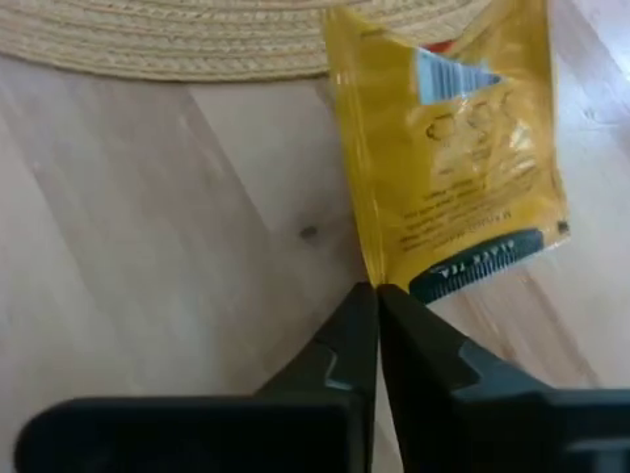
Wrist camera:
the point at (595, 220) distance from the yellow tea sachet at (452, 146) = 6 centimetres
greater camera distance (the yellow tea sachet at (452, 146), the point at (595, 220)) = The point at (595, 220)
the point at (372, 334) vs the point at (536, 218) nearer camera = The point at (372, 334)
distance camera to the point at (385, 310) = 9 centimetres
the point at (533, 327) camera distance = 12 centimetres
distance the point at (250, 120) to the point at (372, 334) = 7 centimetres
